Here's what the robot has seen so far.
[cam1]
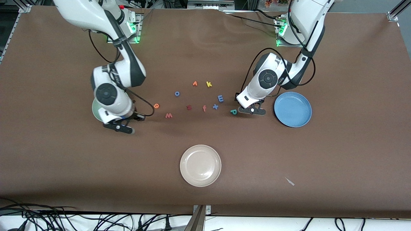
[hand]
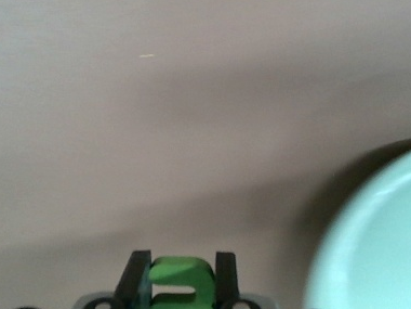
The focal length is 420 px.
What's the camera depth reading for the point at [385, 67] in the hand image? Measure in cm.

Approximately 23.3 cm.

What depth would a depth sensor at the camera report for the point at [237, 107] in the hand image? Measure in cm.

About 23.2 cm from the camera.

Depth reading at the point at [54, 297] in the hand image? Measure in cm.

About 25.2 cm from the camera.

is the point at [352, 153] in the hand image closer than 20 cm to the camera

no

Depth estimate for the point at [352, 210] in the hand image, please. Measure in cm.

About 22.7 cm from the camera.

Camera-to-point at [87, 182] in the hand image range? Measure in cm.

That's 23.6 cm.

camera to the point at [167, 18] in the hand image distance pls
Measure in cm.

Around 21.7 cm.

